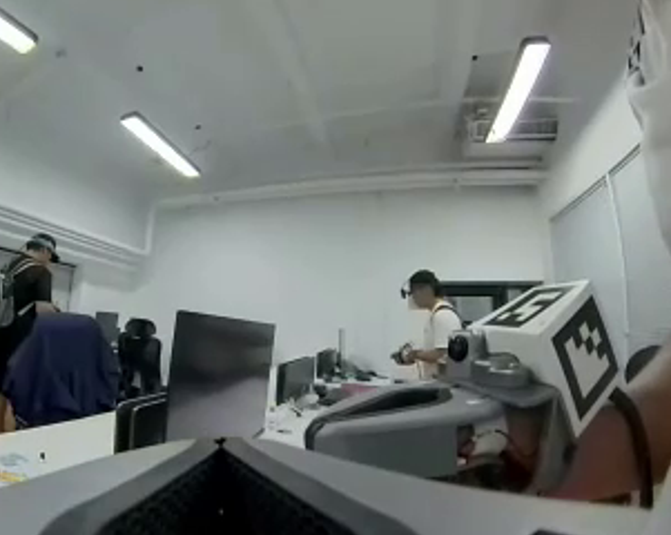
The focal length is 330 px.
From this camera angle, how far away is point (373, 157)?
13.250ft

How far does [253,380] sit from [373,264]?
3.116m

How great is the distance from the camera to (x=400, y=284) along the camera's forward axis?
3.858 meters

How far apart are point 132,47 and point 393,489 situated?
329.0 cm

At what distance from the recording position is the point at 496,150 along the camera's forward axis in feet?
11.686

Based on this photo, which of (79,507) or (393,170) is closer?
(79,507)

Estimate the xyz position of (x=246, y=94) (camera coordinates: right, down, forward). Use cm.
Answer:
(-80.4, -174.9, 307.9)

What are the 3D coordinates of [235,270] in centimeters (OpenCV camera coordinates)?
(-121.8, 4.3, 402.8)

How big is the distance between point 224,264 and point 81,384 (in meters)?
3.020

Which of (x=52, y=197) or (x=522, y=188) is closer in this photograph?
(x=52, y=197)

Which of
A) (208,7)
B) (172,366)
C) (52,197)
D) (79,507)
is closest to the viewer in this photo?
(79,507)

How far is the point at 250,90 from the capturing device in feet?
9.933

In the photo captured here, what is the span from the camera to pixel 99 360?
4.011 ft

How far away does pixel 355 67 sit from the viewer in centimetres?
291.2

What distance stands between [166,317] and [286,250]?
181.3 cm

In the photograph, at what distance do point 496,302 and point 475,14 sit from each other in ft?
9.102

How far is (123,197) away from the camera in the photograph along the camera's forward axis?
3853 millimetres

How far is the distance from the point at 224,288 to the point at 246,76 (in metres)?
2.443

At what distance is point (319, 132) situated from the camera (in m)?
3.717

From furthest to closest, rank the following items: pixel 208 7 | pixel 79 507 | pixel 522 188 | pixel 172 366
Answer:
pixel 522 188, pixel 208 7, pixel 172 366, pixel 79 507

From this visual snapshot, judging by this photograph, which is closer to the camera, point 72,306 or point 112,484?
point 112,484

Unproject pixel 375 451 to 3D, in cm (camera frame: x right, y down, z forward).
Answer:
(2.5, 9.5, 17.0)

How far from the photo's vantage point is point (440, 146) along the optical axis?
3986 mm
